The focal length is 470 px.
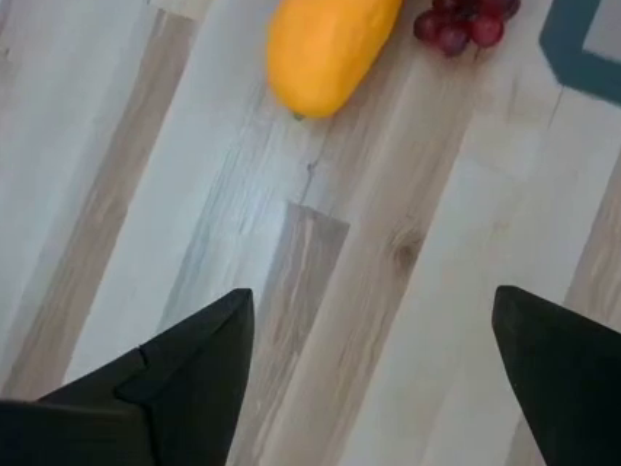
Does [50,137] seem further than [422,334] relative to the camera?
Yes

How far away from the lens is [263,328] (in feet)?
0.93

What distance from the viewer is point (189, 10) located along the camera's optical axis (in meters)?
0.29

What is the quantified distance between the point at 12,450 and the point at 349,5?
0.24m

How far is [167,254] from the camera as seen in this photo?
29.1 centimetres

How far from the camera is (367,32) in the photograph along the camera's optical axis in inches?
9.65

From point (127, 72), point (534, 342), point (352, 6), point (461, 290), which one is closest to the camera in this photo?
point (534, 342)

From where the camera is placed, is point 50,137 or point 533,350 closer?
point 533,350

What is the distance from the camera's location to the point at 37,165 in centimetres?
30.2

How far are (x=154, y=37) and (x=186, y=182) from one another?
0.10m

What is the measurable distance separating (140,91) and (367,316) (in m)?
0.20

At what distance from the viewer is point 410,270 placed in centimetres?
27.5

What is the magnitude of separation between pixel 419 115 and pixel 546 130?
0.244 feet

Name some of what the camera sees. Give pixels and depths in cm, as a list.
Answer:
- yellow fruit (333, 34): 24.3 cm

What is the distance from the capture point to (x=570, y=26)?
0.27m

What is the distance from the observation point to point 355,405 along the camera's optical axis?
0.28 meters

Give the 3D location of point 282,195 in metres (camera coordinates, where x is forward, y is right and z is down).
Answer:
(0.285, -0.016, -0.022)

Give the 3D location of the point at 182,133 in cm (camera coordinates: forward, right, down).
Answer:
(29.3, -7.8, -6.1)
